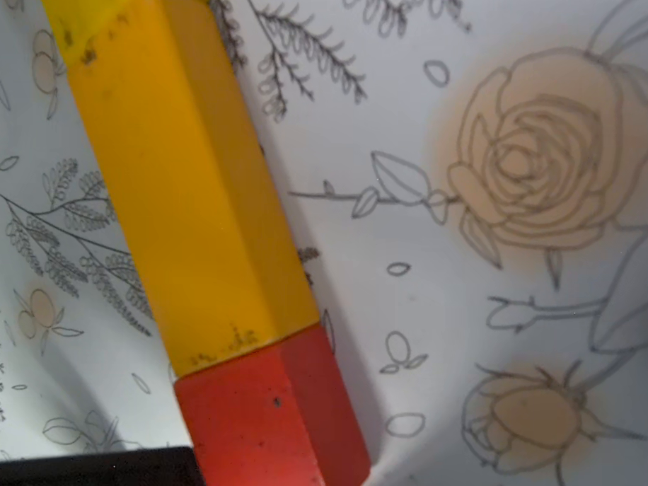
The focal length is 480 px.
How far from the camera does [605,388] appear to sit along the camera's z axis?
68 millimetres

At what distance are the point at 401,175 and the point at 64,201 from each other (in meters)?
0.097

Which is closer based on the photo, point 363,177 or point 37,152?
point 363,177

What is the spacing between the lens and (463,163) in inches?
3.04

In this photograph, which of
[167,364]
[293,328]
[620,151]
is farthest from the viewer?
[167,364]

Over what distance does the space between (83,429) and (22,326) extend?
3.6 cm

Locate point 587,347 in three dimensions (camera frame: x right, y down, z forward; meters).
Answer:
(0.041, 0.015, 0.069)

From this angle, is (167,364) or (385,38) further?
(167,364)

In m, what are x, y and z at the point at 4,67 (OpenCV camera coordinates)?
(-0.085, -0.043, 0.141)

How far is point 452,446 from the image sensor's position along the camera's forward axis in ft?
0.269

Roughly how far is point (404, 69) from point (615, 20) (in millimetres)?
30

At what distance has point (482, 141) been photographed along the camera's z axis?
75 millimetres

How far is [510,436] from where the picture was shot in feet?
0.250

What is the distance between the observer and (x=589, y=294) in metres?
0.068

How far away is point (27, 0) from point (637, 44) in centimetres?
13.7

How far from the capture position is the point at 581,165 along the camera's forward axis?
2.68 inches

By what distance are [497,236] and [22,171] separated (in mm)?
131

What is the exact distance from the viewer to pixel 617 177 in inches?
2.59

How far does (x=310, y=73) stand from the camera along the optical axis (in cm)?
9.1

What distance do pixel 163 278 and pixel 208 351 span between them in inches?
0.64

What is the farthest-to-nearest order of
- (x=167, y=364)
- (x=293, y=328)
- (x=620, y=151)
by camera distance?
1. (x=167, y=364)
2. (x=293, y=328)
3. (x=620, y=151)

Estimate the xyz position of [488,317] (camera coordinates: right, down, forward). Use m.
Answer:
(0.028, 0.012, 0.077)

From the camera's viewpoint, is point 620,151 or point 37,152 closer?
point 620,151
